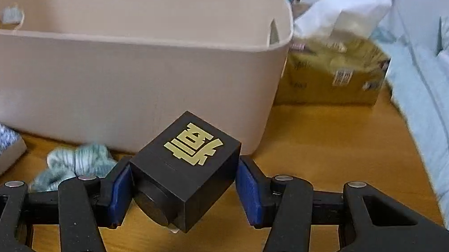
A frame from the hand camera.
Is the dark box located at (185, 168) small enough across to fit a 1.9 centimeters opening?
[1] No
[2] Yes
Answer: [1]
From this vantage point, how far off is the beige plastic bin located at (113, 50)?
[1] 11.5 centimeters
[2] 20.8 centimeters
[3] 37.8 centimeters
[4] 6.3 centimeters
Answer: [2]
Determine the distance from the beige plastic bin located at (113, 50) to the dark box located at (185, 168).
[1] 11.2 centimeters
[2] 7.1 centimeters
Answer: [1]
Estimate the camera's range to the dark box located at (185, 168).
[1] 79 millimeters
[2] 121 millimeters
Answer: [2]
